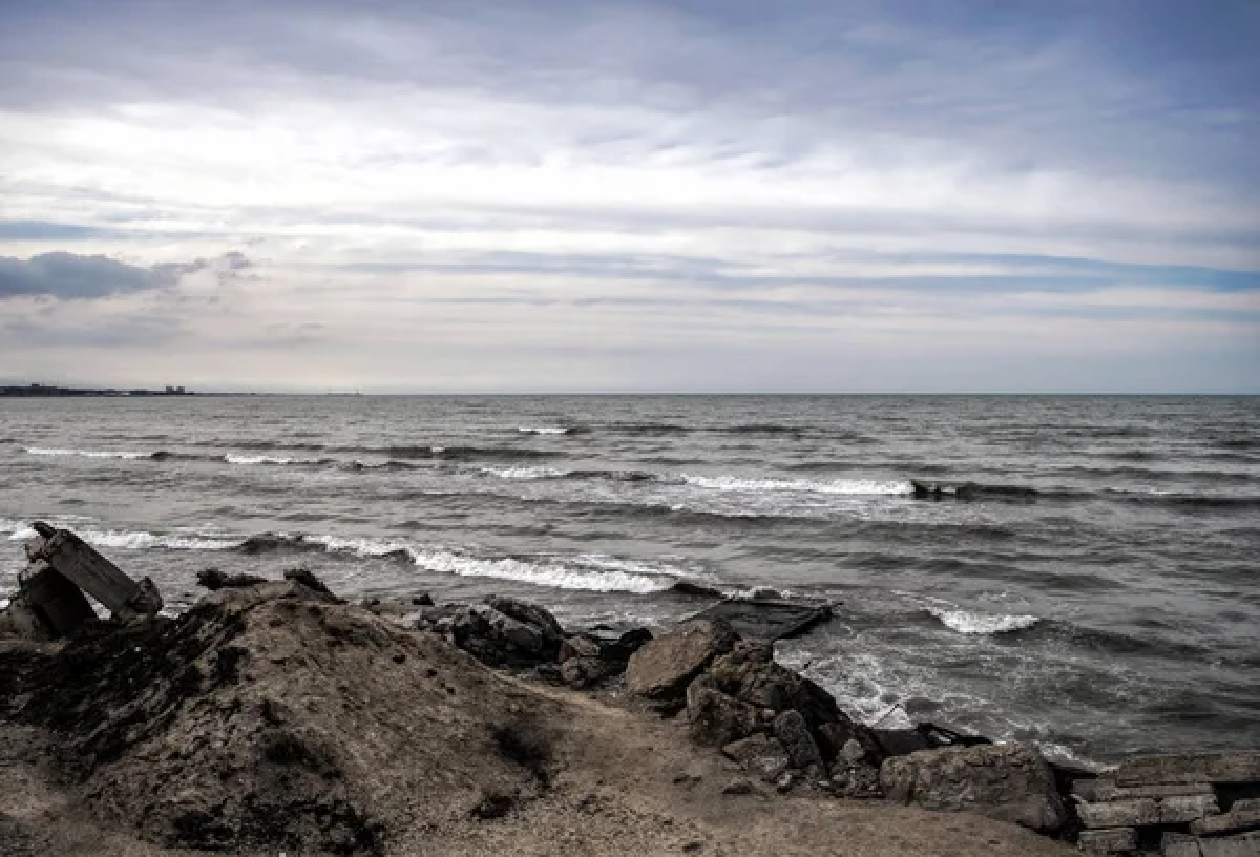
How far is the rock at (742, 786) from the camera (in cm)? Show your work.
Endpoints: (721, 790), (757, 788)
Physical size ≈ 29.3 cm
Apparent size = √((757 - 721)² + (790 - 788)²) = 36 px
Focal length ≈ 900 px
Distance = focal length · physical size / apparent size = 900 · 29.3 / 36 = 732.5 cm
